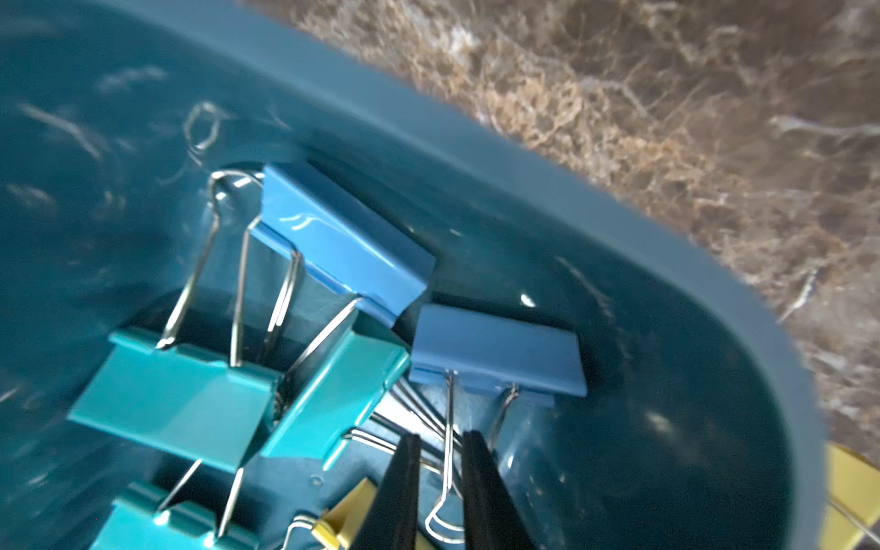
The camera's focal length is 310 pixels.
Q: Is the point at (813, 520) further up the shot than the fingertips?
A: No
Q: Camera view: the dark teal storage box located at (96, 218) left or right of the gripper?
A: Left
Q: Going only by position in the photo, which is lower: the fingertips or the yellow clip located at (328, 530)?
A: The yellow clip located at (328, 530)
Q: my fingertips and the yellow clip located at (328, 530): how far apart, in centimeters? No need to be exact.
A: 6 cm
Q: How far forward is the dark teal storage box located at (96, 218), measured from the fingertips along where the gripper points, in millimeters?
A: 12 mm
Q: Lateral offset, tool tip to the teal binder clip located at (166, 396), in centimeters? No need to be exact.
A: 8 cm left
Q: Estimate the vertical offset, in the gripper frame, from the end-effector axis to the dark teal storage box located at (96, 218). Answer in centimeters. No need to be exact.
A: 7 cm up
